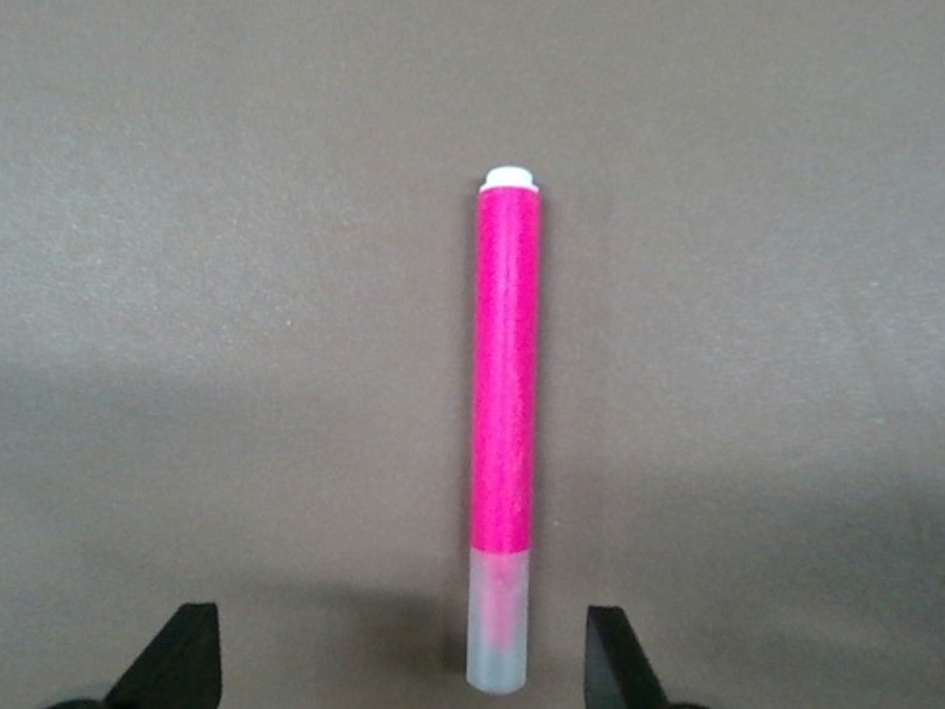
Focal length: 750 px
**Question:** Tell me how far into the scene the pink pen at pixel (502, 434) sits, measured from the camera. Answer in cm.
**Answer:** 18.8 cm

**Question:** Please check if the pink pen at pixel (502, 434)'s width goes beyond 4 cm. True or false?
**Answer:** False

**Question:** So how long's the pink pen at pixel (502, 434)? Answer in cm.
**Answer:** 13.4 cm

